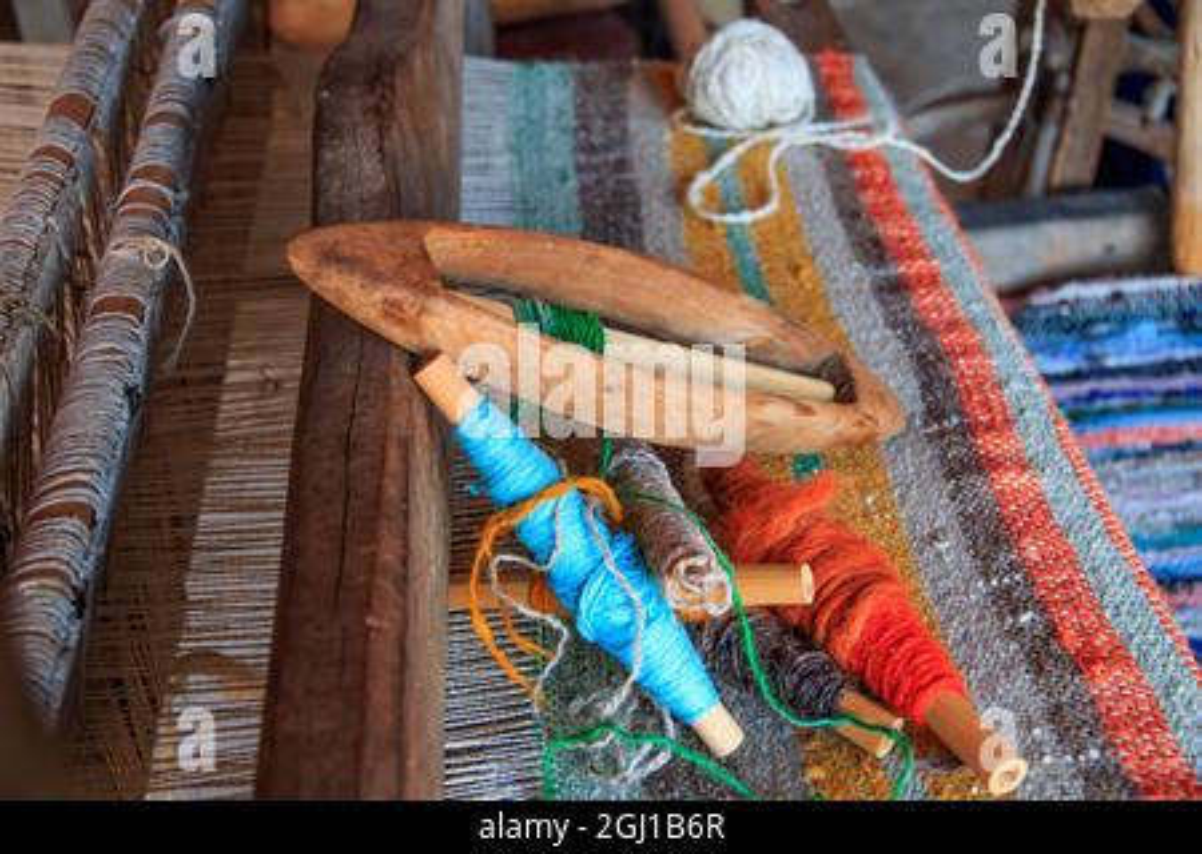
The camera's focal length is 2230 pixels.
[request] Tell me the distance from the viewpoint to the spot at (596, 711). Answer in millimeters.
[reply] 948 millimeters.
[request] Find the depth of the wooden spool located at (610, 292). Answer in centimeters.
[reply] 101.3 centimeters.
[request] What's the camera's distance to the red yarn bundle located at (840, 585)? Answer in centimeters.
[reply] 97.1 centimeters.
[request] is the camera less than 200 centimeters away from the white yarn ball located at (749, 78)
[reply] Yes.
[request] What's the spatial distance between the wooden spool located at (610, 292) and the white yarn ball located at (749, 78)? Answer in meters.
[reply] 0.376 meters.
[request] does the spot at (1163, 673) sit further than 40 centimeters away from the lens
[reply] Yes.
